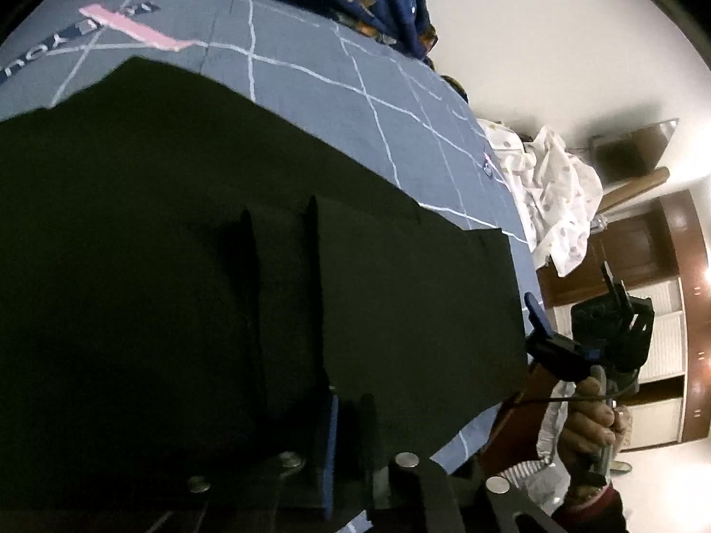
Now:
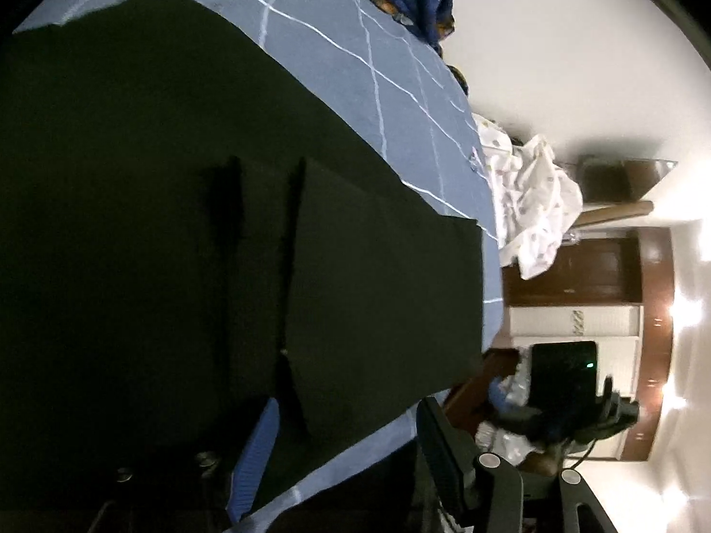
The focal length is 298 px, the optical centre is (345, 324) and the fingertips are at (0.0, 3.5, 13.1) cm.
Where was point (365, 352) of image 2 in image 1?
[402, 375]
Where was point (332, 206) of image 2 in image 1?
[350, 239]
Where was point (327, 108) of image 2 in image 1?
[326, 144]
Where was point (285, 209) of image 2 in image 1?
[302, 248]
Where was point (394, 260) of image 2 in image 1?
[421, 282]
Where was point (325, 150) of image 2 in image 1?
[332, 185]
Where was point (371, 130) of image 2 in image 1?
[377, 157]
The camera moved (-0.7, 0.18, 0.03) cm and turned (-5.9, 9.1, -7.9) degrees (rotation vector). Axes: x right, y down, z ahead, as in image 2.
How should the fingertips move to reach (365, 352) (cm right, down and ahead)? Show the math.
In image 1: (402, 375)
Lens distortion: too large to triangulate
Estimated depth ≈ 16.8 cm
Right of the camera = (x - centre x) · depth / focal length = (365 - 345) · 16.8 / 298 = 1.1 cm
Down from the camera = (y - centre y) · depth / focal length = (352 - 324) · 16.8 / 298 = 1.6 cm
Offset = (right, down, depth) - fingertips = (1.1, 1.6, 16.8) - (0.0, 3.5, 13.1) = (1.1, -1.9, 3.7) cm
Would the fingertips close on that exact spot? no
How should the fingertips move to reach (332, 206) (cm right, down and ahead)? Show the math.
In image 1: (350, 239)
Lens distortion: too large to triangulate
Estimated depth ≈ 14.3 cm
Right of the camera ≈ -0.7 cm
Down from the camera ≈ -6.0 cm
Offset = (right, down, depth) - fingertips = (-0.7, -6.0, 14.3) - (0.0, 3.5, 13.1) = (-0.7, -9.5, 1.2) cm
Would the fingertips close on that exact spot? no
